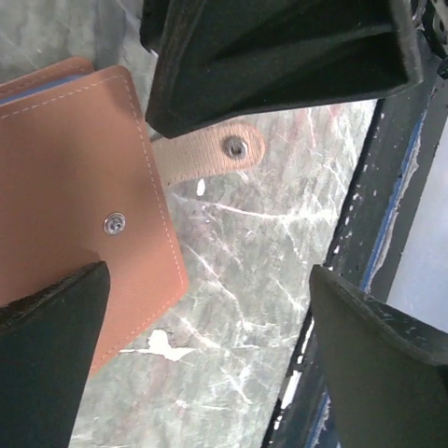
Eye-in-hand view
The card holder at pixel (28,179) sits 0.068 metres from the gripper's fingertips.
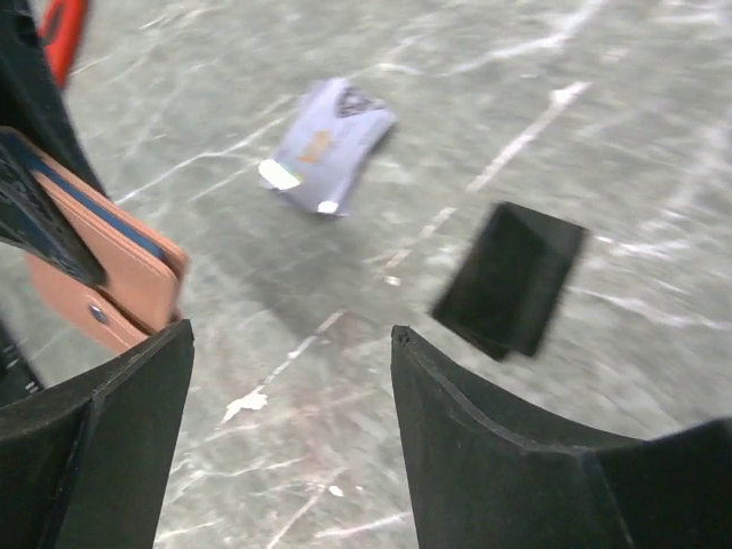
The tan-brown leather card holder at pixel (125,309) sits 0.075 metres from the gripper's fingertips.
